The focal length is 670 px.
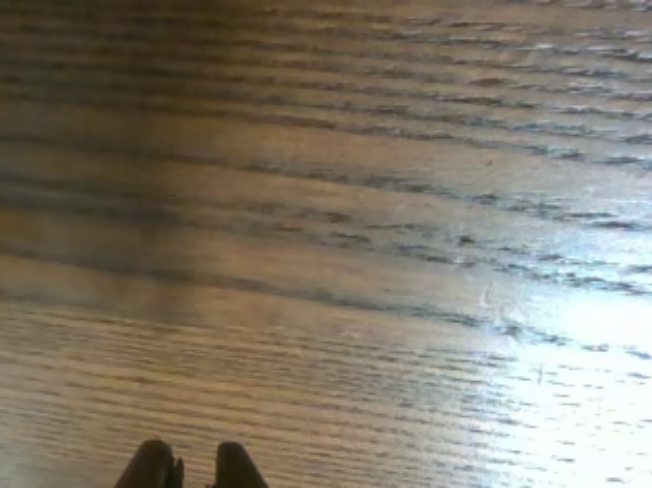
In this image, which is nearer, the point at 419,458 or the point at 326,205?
the point at 326,205

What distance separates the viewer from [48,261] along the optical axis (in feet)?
0.344

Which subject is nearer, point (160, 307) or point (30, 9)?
point (30, 9)

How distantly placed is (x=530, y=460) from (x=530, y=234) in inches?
1.67

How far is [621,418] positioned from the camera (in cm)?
11.4

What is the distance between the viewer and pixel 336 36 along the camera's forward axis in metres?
0.086

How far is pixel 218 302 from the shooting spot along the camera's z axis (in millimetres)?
107

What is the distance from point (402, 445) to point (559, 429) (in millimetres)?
24

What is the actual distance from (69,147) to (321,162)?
1.46 inches

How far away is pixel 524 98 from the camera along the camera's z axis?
8.9cm

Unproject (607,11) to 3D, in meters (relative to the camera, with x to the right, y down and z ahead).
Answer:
(0.031, -0.027, 0.084)

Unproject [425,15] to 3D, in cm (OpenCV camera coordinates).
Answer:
(1.2, -2.8, 8.5)

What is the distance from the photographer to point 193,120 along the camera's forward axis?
9.2 cm

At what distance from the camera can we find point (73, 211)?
100 millimetres

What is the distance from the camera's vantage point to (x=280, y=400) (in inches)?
4.58

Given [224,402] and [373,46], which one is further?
[224,402]

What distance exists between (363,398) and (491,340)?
23 millimetres

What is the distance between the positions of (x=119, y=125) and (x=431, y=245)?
0.156ft

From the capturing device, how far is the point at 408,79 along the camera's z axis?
0.088 metres

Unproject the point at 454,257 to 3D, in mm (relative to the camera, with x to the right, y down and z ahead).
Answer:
(18, 2, 101)

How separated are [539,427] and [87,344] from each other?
0.075 m
